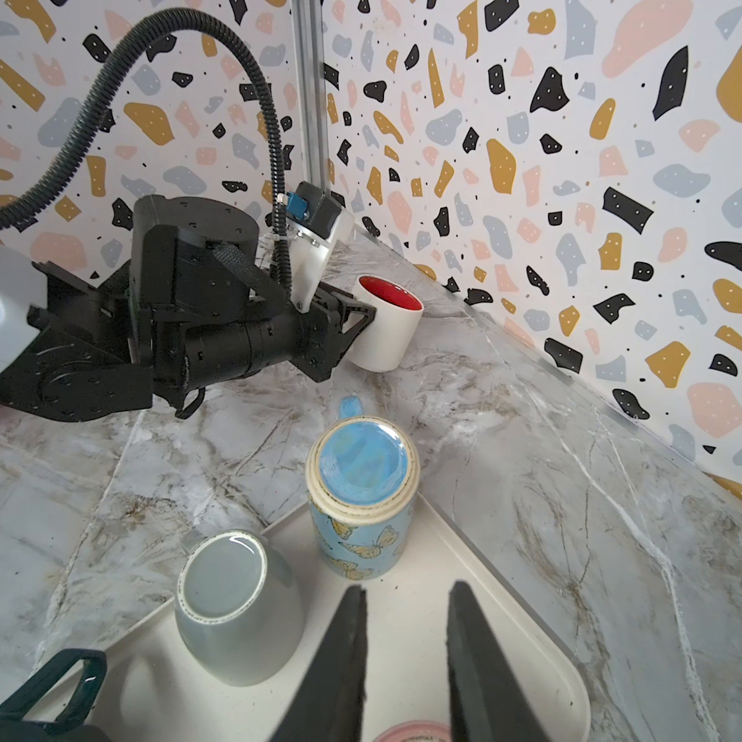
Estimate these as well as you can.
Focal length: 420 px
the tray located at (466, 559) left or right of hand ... right
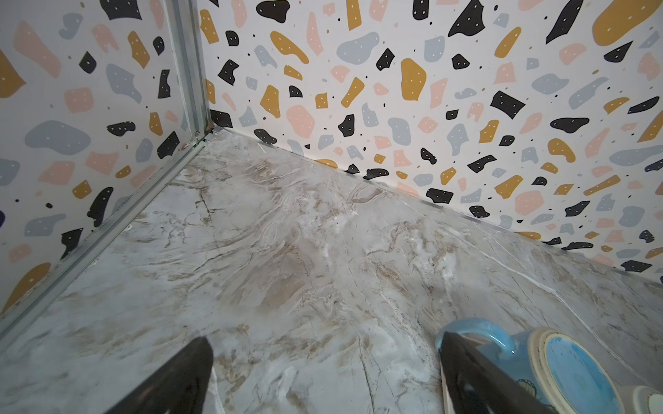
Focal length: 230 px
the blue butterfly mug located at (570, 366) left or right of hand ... right
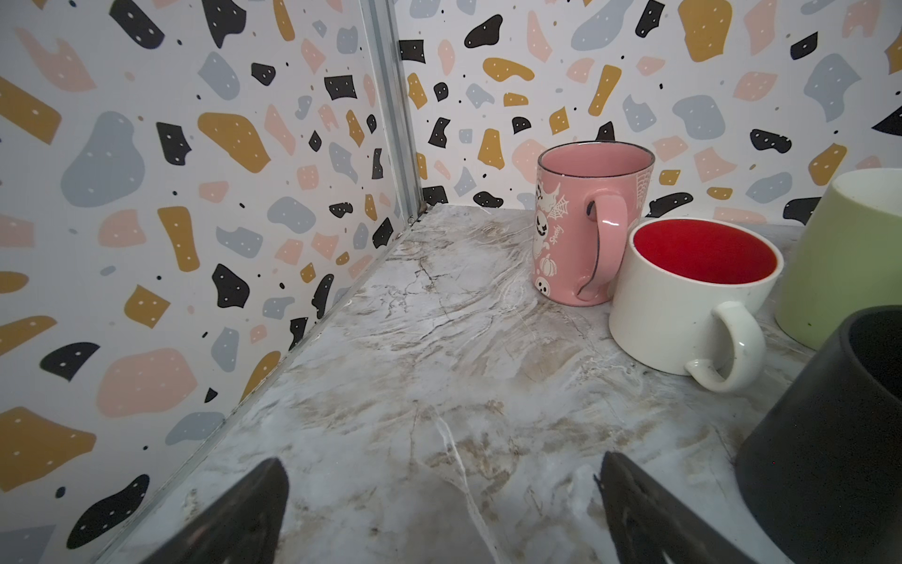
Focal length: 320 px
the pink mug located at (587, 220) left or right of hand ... right
